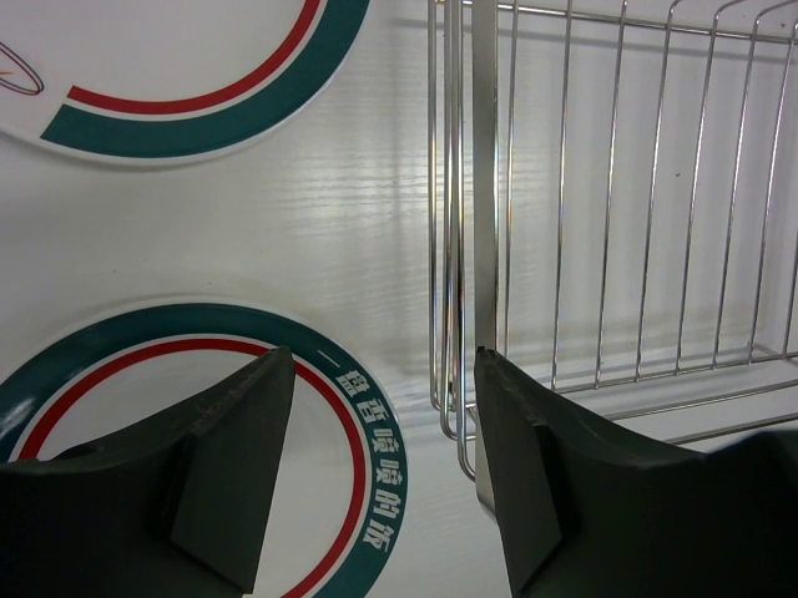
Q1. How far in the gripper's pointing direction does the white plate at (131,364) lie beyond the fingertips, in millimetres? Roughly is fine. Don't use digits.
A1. thirty-eight millimetres

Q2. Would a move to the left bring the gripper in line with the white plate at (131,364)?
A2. yes

